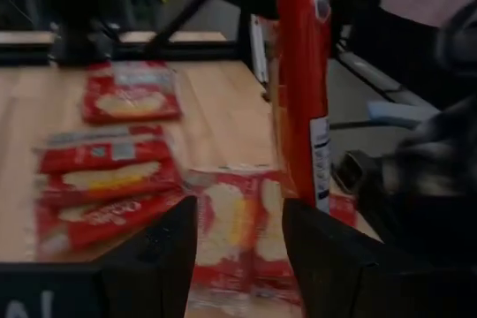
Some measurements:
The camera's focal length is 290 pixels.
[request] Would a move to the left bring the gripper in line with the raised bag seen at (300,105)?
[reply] nope
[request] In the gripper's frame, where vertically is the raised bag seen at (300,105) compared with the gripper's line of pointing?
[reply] 40 millimetres up
